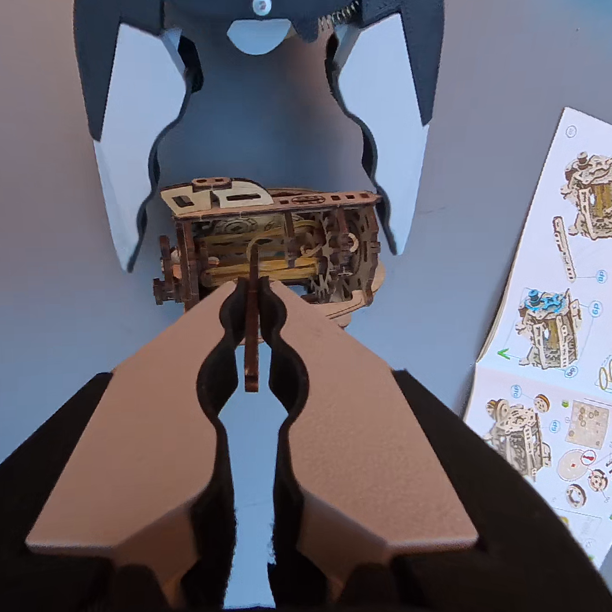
In three-dimensional space, how far apart are the surface at (320, 365) and the surface at (184, 213)?
Options: 101 millimeters | 51 millimeters
101 millimeters
Compute the norm of the vector from the surface at (549, 336) to the surface at (175, 435).
Options: 67 millimeters | 135 millimeters | 274 millimeters
274 millimeters
Depth to the surface at (184, 213), please.
Options: 533 millimeters | 303 millimeters | 940 millimeters | 172 millimeters
172 millimeters
What's the distance from my viewpoint to the surface at (175, 435)?
Options: 47 millimeters | 78 millimeters | 128 millimeters | 211 millimeters
78 millimeters
